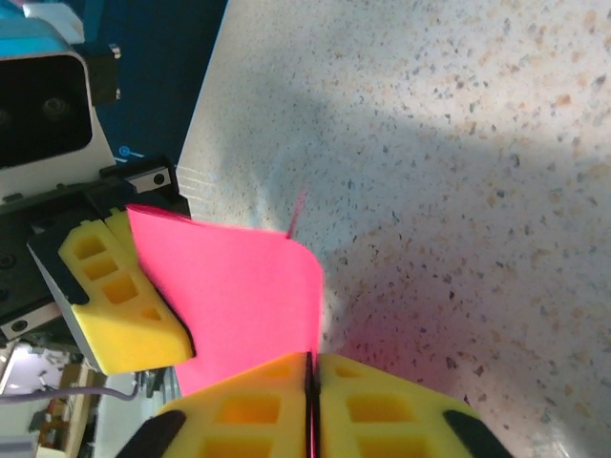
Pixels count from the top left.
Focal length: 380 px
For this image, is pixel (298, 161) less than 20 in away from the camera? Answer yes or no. yes
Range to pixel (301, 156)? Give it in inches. It's roughly 9.4 in from the lens.
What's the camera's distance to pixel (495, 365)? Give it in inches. Depth: 4.1 in.
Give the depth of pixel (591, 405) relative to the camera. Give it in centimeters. The depth is 8.4 cm.
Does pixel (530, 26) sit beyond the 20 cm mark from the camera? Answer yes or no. no
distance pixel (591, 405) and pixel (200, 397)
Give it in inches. My estimate is 3.4 in.
